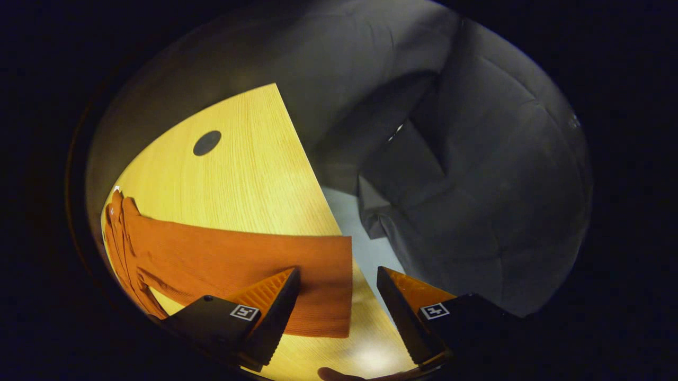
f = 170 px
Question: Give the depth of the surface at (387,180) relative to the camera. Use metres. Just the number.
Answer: 0.61

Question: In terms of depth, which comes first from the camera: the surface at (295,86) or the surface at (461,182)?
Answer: surface at (295,86)

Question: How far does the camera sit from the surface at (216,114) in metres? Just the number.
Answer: 0.23

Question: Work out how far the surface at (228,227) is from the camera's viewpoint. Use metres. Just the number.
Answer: 0.15

